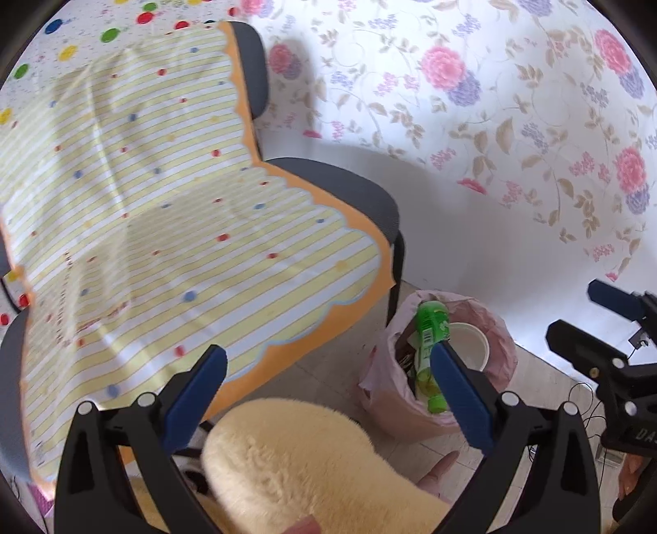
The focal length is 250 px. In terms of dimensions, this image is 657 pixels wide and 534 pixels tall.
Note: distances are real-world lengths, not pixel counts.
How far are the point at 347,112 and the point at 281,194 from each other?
1.361 feet

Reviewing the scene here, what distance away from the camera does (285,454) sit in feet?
0.500

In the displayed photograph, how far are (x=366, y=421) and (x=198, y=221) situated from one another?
58.5cm

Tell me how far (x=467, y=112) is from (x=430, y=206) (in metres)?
0.282

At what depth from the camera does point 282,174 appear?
41.3 cm

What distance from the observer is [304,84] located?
23.49 inches

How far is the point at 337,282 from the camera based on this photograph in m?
0.265

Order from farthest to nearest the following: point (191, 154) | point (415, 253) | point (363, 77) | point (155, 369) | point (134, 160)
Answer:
point (415, 253) > point (363, 77) > point (191, 154) > point (134, 160) > point (155, 369)

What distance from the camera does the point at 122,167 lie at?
1.004ft

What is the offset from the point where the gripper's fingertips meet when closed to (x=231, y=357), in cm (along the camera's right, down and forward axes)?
(-8.9, 4.0, 8.4)

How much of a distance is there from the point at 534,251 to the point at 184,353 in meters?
0.736

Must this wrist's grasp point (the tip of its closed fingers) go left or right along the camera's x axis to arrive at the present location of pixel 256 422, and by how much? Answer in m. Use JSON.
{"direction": "left", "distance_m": 0.057}

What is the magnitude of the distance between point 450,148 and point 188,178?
576mm

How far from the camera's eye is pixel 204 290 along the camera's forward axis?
0.240m

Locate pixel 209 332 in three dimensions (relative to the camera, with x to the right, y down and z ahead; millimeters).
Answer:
(-109, 52, 211)

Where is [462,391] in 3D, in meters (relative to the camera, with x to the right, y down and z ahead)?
(0.050, 0.042, 0.077)

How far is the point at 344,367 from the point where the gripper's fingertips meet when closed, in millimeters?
581

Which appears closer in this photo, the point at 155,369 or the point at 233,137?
the point at 155,369

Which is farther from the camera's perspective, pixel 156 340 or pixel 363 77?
pixel 363 77

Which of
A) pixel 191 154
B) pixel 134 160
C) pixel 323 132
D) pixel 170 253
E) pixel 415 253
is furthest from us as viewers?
pixel 415 253

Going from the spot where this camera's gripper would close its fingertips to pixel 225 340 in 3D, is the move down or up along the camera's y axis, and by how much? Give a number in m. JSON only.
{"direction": "down", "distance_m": 0.024}

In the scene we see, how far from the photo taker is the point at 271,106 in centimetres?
71.7

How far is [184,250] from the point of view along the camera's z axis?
28.5cm

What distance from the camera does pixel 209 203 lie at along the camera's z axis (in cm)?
36.9

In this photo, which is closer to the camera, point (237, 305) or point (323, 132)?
point (237, 305)

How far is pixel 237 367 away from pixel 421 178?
60.8 cm

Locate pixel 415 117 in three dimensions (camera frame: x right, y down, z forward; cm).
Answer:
(21.1, -38.3, 49.6)
